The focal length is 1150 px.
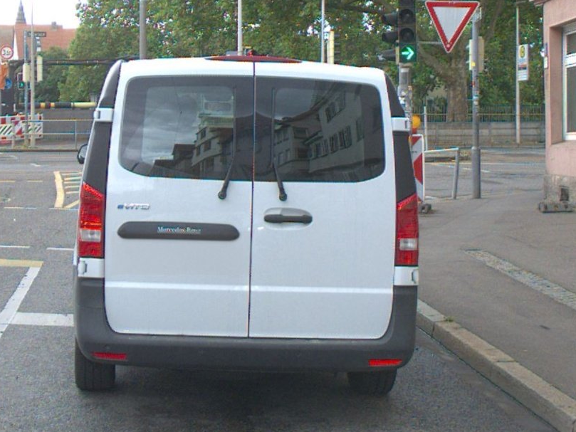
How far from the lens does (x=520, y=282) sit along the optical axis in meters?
10.9

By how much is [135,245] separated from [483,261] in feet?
24.0

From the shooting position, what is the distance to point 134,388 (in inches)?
226

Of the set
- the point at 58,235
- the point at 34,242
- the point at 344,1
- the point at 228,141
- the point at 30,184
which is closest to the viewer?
the point at 228,141

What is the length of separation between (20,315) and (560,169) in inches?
481

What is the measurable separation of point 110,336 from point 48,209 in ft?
39.9

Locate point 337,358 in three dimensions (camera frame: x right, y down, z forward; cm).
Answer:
(24, 68, 584)

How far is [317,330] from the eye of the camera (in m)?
5.92

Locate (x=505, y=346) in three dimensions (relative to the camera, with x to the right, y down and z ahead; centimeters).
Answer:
(143, 81, 780)

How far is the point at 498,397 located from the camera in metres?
6.87

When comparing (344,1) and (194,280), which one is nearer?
(194,280)

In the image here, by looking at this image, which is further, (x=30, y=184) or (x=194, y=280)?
(x=30, y=184)

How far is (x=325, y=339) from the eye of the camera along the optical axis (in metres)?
5.95

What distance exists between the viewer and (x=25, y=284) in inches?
413

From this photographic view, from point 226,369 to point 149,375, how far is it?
386 millimetres

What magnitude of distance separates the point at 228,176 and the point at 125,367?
104 cm

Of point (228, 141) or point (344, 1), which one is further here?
point (344, 1)

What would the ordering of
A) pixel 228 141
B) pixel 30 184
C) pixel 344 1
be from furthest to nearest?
pixel 344 1, pixel 30 184, pixel 228 141

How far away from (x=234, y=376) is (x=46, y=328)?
2.97 m

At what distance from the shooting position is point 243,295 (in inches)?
230

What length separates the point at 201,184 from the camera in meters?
5.77

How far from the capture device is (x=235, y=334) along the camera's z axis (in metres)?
5.85

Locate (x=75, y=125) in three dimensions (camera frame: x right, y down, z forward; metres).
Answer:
(-8.91, -3.58, 47.53)
